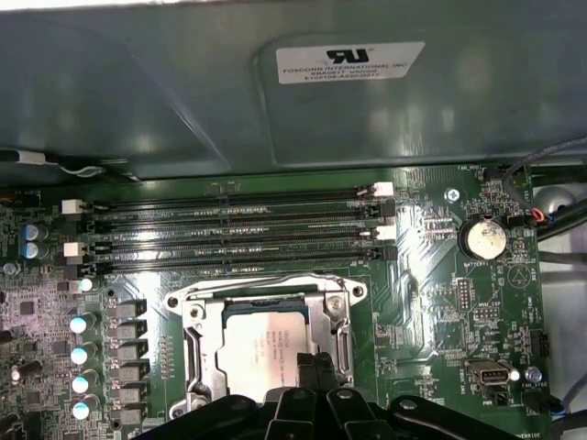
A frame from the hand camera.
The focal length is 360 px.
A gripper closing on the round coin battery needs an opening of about 24 mm.
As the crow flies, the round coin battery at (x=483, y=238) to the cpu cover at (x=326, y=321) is 90 mm.
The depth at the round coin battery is 182 mm.
